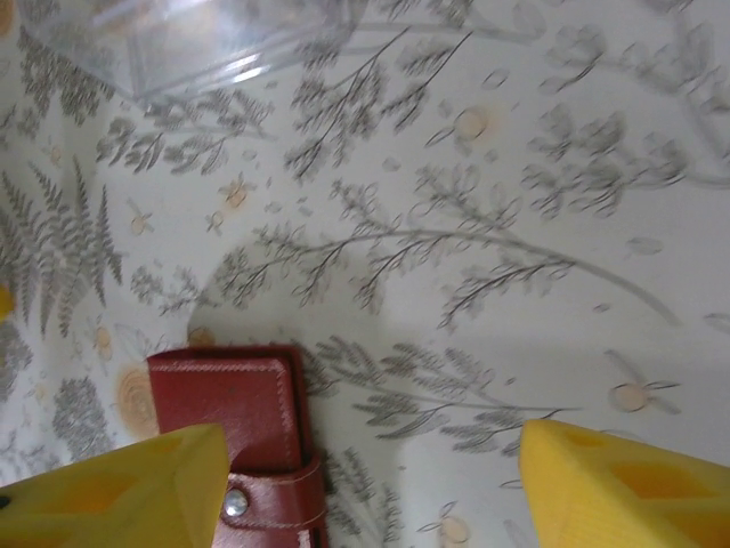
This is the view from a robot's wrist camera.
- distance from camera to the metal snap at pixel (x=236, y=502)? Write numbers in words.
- seventeen centimetres
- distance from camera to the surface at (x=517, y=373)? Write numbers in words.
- fourteen centimetres
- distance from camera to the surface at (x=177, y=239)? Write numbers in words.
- twenty centimetres
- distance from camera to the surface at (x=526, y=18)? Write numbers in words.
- twelve centimetres
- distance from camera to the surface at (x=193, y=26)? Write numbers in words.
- eighteen centimetres
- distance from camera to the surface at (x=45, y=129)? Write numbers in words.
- twenty-four centimetres
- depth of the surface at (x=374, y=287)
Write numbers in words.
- fifteen centimetres
